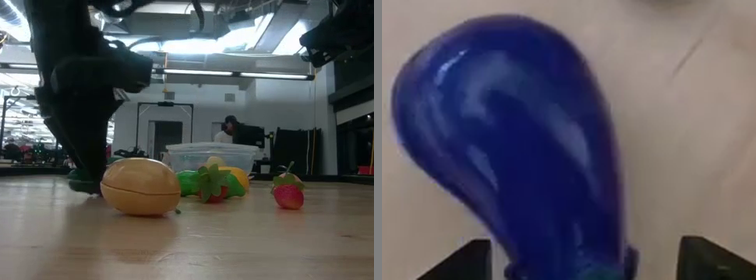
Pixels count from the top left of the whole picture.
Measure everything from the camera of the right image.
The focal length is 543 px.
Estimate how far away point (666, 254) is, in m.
0.126
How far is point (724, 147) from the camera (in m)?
0.124
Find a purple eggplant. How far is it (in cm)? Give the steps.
Pixel: (517, 149)
Endpoints: (483, 224), (613, 133)
Size in the image = sqrt((613 - 483)^2 + (224 - 133)^2) = 159 px
Actual size: about 3.0 cm
Distance = focal length * actual size / size in the image = 543 * 3.0 / 159 = 10.2 cm
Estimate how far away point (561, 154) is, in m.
0.096
